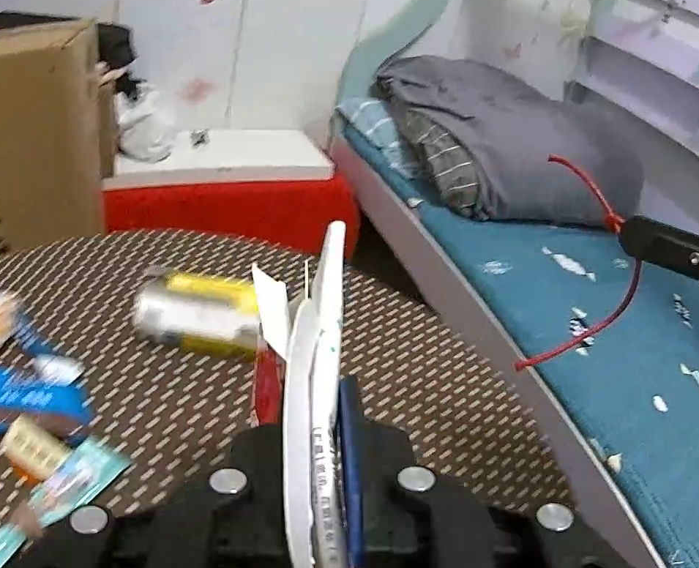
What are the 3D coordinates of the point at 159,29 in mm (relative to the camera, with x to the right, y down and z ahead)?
(-566, -778, 1119)

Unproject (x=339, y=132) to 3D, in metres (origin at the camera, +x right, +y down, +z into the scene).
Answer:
(-0.029, -0.536, 1.525)

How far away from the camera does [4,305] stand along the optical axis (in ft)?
0.856

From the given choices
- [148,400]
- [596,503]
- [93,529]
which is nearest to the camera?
[93,529]

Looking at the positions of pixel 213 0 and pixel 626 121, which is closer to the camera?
pixel 213 0

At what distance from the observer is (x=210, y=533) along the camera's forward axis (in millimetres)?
62

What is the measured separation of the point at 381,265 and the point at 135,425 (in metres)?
1.437

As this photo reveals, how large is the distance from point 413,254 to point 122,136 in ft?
2.847

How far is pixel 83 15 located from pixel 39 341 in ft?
4.040

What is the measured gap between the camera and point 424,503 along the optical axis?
0.071 metres

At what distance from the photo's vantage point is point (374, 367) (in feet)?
1.095

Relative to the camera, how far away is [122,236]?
15.14 inches

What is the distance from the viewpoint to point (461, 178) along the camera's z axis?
1099 mm

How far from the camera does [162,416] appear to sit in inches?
10.25

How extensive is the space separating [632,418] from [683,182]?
125.2 centimetres

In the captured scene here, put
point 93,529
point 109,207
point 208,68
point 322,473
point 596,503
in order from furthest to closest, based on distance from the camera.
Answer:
point 208,68 → point 109,207 → point 596,503 → point 322,473 → point 93,529

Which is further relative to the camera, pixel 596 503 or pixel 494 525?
pixel 596 503

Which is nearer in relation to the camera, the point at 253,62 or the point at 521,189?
the point at 521,189

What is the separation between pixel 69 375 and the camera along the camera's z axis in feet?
0.828

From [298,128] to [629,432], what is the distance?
137.5 cm

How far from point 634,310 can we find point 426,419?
1006 millimetres

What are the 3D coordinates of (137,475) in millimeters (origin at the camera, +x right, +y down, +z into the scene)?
(-122, 113, 224)

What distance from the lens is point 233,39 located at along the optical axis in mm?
1237
